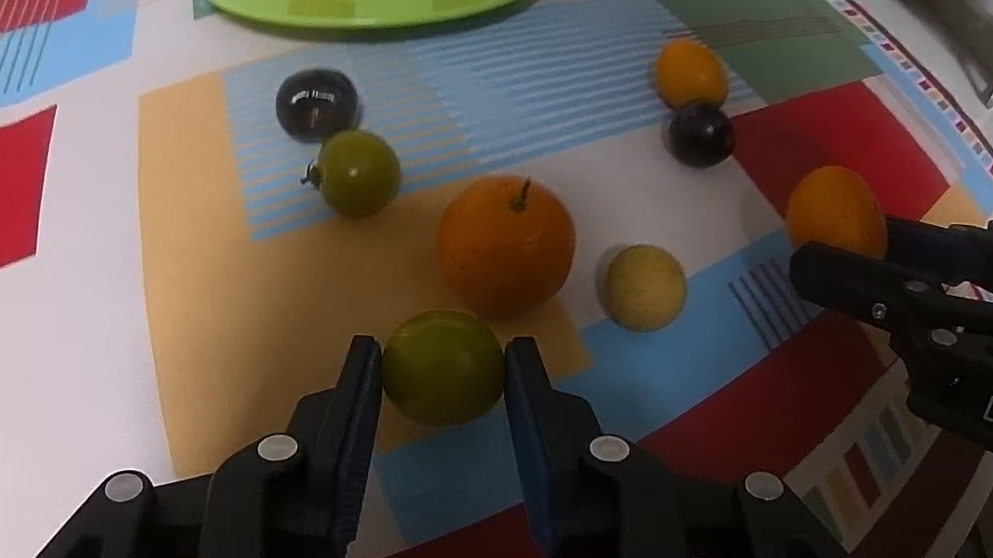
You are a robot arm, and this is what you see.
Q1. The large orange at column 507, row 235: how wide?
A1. 1.5 inches

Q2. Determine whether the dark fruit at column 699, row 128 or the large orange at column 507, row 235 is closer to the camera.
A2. the large orange

